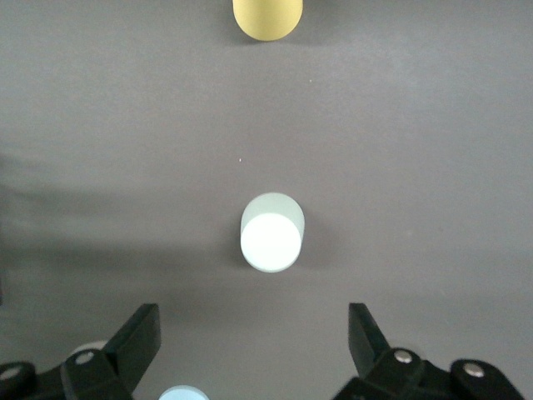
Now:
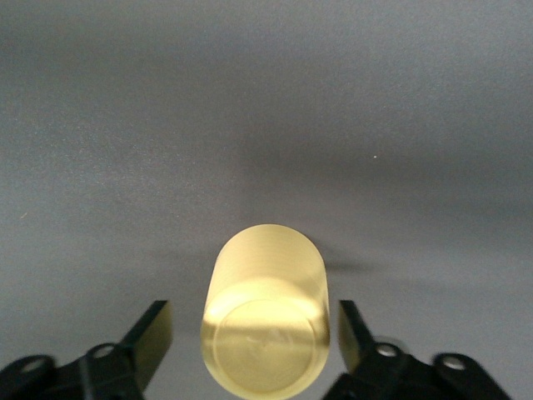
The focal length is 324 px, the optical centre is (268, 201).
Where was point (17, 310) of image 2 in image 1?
[109, 35]
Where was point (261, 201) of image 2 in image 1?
out of view
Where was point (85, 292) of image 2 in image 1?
[151, 20]
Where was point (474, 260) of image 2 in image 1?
out of view
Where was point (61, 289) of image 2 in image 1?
[136, 19]
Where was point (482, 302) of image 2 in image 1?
[401, 16]
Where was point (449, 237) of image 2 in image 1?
out of view
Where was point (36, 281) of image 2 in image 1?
[121, 14]
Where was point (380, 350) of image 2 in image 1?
on the gripper
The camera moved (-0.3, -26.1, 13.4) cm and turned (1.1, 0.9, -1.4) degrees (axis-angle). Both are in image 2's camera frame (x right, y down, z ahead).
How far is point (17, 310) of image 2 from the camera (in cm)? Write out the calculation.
Same point in image 1: (109, 35)
Lens distortion: small
With the camera's turn undone = (109, 35) rotated by (-1.1, -0.9, 1.4) degrees = (108, 38)
Disparity in y = 38 - 310 = -272 px
Pixels from centre = 38 - 201 = -163 px
Depth = (focal length × move down - pixels from centre × move ahead) / disparity = (324 × (-26.1) - (-163) × 13.4) / (-272) = (-8456.4 - (-2184.2)) / (-272) = -6272.2 / (-272) = 23.1 cm
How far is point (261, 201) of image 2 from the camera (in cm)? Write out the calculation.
Same point in image 1: out of view, so can't triangulate
Estimated depth ≈ 21.3 cm
